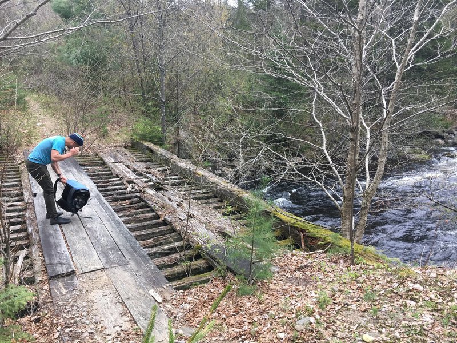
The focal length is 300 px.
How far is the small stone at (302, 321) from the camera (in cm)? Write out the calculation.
Edges: (295, 324), (310, 317)
Real size ≈ 19.5 cm
Size in the image = √((310 − 295)² + (324 − 317)²) = 17 px
Distance = focal length × real size / size in the image = 300 × 19.5 / 17 = 344.1 cm
